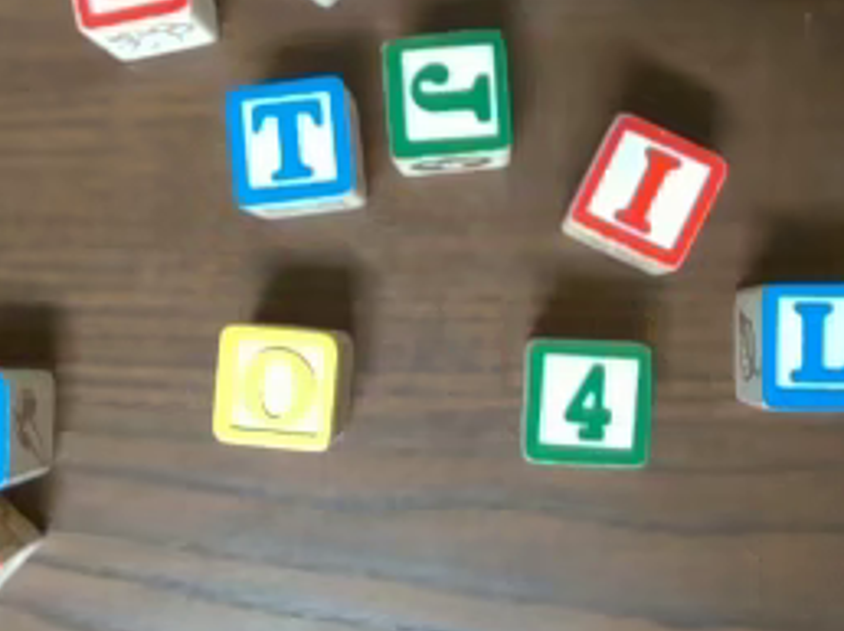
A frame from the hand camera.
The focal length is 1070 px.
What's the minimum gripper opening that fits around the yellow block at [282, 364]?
approximately 3.2 cm
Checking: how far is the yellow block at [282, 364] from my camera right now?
approximately 26.9 cm
